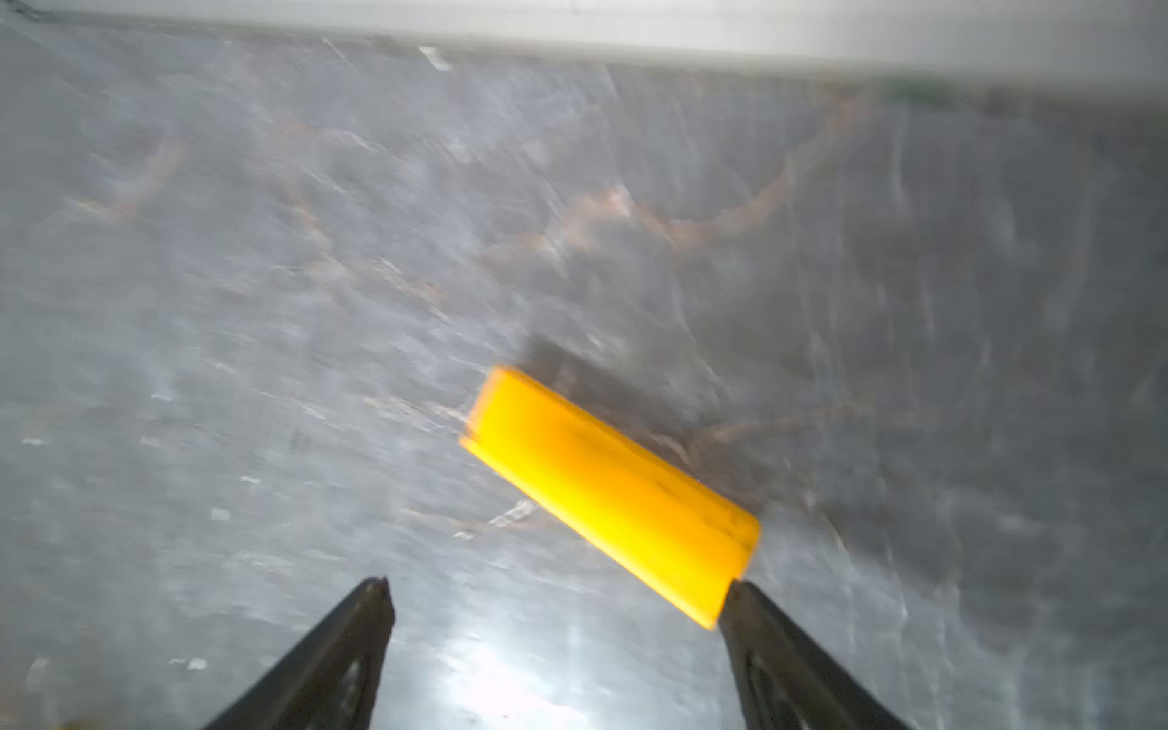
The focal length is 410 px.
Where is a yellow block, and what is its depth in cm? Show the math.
Location: (646, 513)
Edges: (580, 533), (638, 445)
Size in pixels = sqrt((638 - 580)^2 + (533 - 445)^2) = 105 px
Actual size: about 3.0 cm
Depth = focal length * actual size / size in pixels = 410 * 3.0 / 105 = 11.7 cm
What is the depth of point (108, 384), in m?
0.25
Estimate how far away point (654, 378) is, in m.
0.14
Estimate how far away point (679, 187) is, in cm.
14.1
